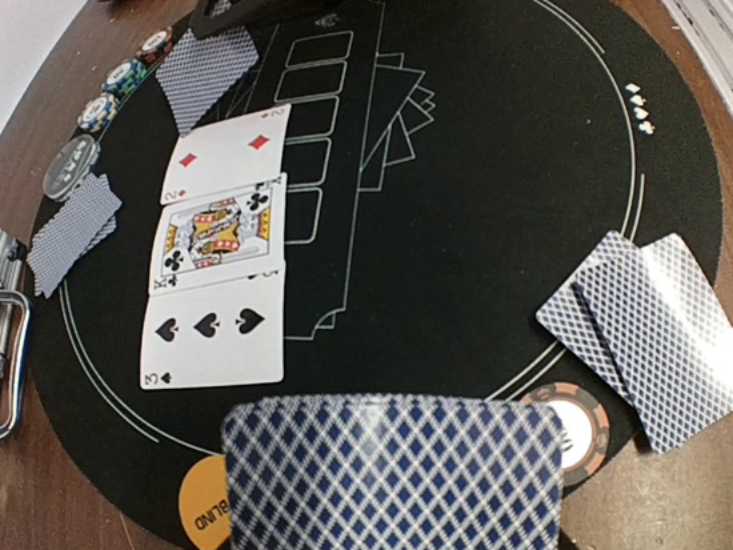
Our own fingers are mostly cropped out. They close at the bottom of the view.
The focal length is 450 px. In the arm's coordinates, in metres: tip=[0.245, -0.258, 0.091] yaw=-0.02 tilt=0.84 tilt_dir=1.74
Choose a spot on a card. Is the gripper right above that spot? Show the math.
Card: at (223, 237)
Where the gripper would land: (397, 530)
Error right in the image ≈ -0.111 m
Error up in the image ≈ 0.132 m
Image right, in the arm's axes = (cos(yaw), sin(yaw)) = (cos(-0.02), sin(-0.02)) = (1.000, -0.020)
Image up, in the arm's axes = (-sin(yaw), cos(yaw)) = (0.020, 1.000)
Move = error right × image right + error up × image up = -0.111 × (1.000, -0.020) + 0.132 × (0.020, 1.000) = (-0.108, 0.134) m
Goal = tip + move = (0.245, -0.258) + (-0.108, 0.134) = (0.137, -0.124) m
Distance to move = √((-0.108)² + 0.134²) = 0.172 m
Lined up (within 0.02 m)? 0.172 ≥ 0.02, so no
